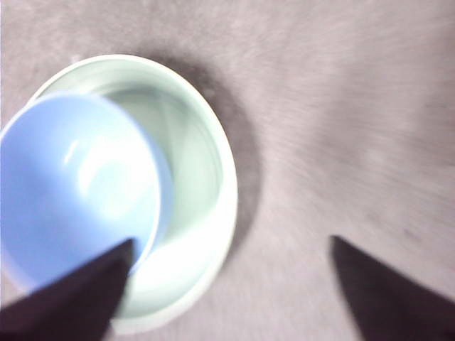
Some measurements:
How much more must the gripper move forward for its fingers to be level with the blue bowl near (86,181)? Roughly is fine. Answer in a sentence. Along the tool axis, the blue bowl sits beyond the tool tip by 12 centimeters.
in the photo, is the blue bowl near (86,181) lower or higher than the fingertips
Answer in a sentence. The blue bowl near (86,181) is higher in the photo.
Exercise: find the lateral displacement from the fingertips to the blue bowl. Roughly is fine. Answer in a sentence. Measured left/right from the fingertips, the blue bowl sits 11 centimeters to the left.
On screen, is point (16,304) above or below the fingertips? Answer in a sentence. In the image, point (16,304) is below the fingertips.
